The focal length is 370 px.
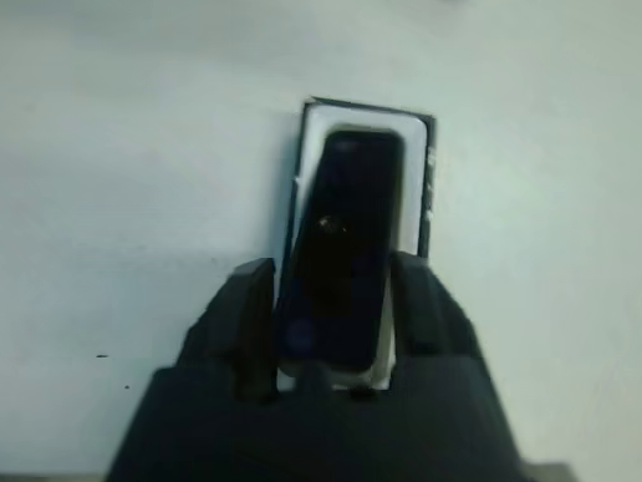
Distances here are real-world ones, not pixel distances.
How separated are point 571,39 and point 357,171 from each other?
5.40 inches

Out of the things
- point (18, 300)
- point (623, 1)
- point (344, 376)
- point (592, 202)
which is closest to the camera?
point (344, 376)

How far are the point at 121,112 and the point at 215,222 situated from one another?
57 millimetres

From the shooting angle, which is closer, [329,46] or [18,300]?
[18,300]

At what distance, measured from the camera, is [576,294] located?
0.156 meters

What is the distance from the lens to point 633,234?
0.539ft

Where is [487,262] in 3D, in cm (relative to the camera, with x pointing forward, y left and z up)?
(15.5, -7.0, -0.9)

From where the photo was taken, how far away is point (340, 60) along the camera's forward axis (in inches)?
6.52

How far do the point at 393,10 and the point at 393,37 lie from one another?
1.3 centimetres

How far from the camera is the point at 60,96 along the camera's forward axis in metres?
0.149

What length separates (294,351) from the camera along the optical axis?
0.369ft

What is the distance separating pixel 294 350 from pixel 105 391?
7.4cm

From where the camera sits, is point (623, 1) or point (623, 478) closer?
point (623, 478)

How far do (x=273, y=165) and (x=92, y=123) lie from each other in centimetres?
7.1

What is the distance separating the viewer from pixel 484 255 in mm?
155

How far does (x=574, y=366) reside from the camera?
0.149m

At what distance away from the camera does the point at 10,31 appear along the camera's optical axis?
6.01 inches

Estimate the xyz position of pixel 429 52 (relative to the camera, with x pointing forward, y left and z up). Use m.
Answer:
(0.172, -0.048, 0.082)

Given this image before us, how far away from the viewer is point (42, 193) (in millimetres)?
141

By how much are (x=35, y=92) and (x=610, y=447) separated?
0.271 m

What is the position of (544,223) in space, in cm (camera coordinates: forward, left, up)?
(16.1, -9.7, 0.7)

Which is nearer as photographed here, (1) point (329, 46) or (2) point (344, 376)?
(2) point (344, 376)

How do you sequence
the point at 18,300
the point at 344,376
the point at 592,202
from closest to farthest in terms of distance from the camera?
the point at 344,376, the point at 18,300, the point at 592,202
